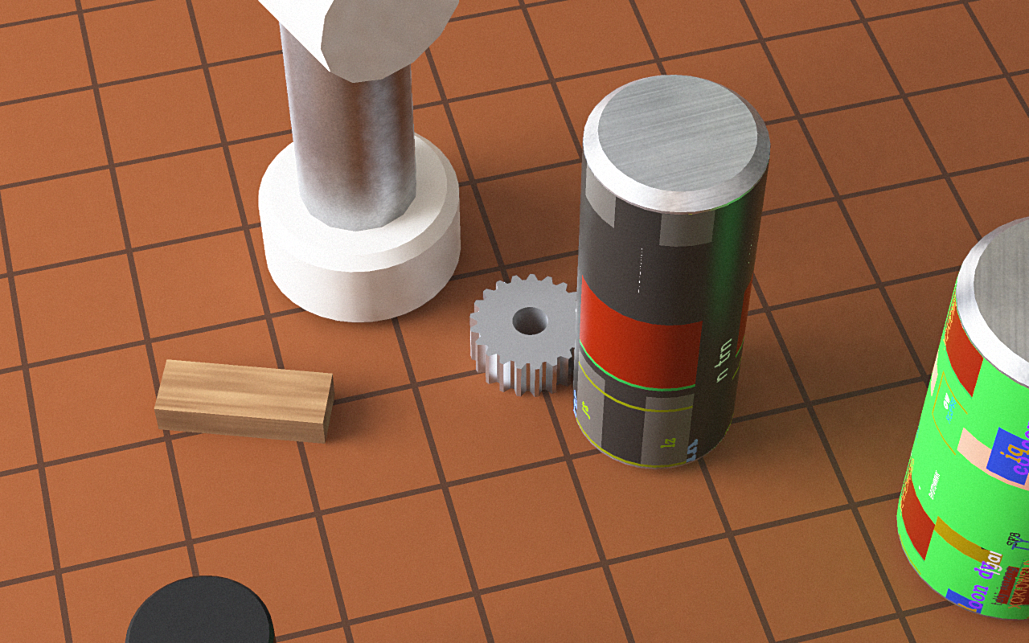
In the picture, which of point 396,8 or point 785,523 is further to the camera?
point 785,523

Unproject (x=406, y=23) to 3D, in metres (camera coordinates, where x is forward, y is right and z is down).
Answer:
(0.631, -0.032, -0.089)

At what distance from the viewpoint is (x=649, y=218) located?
58.9cm

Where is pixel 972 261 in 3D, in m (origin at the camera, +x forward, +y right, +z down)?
(0.586, 0.126, -0.017)

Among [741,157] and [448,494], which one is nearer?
[741,157]

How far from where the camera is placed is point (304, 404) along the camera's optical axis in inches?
27.17

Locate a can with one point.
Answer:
(666, 266)

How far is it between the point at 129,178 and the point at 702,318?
0.807 ft

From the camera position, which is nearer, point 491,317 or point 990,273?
point 990,273

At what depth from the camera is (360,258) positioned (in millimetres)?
699

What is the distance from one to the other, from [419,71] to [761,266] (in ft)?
0.508

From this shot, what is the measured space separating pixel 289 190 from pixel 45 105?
0.127m

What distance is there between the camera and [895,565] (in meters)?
0.666

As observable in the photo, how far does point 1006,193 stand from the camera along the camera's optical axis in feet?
2.501

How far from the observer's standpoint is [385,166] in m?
0.685

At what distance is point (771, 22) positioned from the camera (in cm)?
81.6

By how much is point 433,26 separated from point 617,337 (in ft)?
0.357

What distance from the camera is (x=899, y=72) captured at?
80.0 cm
